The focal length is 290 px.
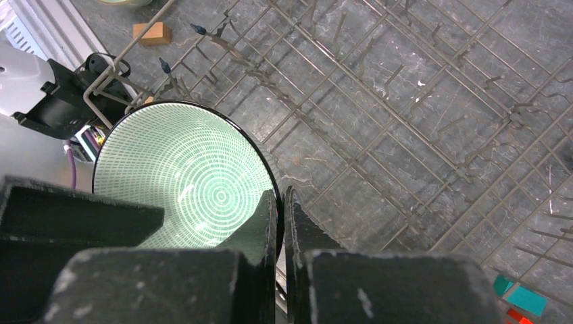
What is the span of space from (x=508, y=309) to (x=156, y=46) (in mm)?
661

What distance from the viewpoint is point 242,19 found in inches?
18.25

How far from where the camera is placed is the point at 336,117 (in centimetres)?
44.1

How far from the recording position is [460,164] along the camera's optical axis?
408 mm

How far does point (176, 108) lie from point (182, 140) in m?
0.027

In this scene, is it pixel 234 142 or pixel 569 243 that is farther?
pixel 569 243

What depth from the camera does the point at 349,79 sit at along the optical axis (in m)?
0.441

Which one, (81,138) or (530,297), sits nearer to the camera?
(530,297)

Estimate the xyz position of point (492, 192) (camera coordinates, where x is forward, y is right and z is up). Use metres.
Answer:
(0.410, 0.293, -0.041)

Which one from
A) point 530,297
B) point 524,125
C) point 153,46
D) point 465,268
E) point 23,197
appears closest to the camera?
point 465,268

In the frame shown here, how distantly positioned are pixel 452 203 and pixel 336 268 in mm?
453

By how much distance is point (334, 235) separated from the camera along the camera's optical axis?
17.09 inches

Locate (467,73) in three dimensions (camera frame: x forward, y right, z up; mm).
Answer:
(422, 266, 130)

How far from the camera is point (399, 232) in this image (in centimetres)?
42.3

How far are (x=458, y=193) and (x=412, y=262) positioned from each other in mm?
450

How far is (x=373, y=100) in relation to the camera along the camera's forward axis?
0.436 meters

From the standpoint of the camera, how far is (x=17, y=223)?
12.1cm

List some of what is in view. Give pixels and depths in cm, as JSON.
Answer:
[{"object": "bowl", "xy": [182, 169], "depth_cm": 18.0}]
